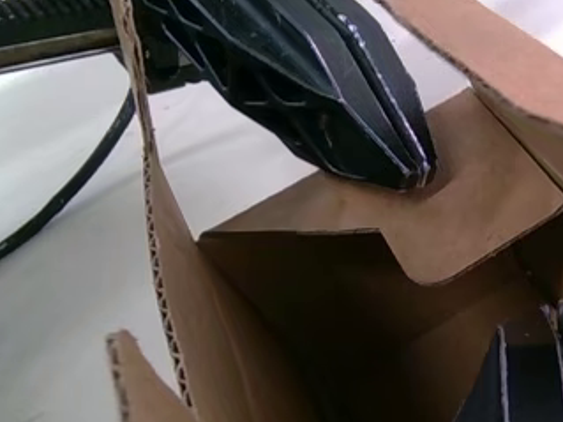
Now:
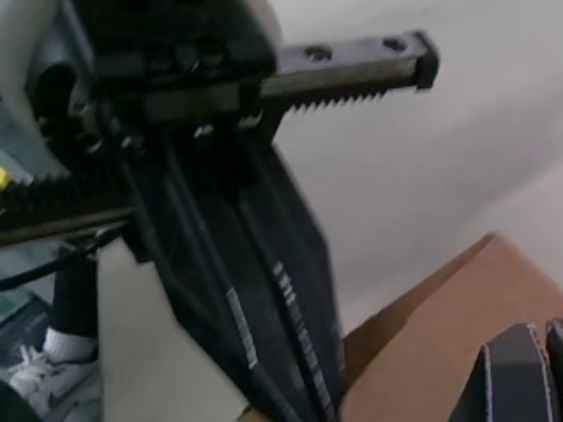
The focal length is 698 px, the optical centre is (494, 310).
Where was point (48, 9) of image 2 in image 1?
out of view
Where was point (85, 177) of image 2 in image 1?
moved
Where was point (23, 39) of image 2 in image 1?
out of view
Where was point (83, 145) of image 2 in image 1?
moved
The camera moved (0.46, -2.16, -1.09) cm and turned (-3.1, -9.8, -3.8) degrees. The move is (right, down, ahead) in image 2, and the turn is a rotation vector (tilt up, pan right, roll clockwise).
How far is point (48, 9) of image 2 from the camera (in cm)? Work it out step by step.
In image 1: out of view, so can't triangulate
Depth ≈ 13.4 cm
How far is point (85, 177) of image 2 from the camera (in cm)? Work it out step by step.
In image 1: it moved, so can't triangulate
Depth ≈ 14.9 cm
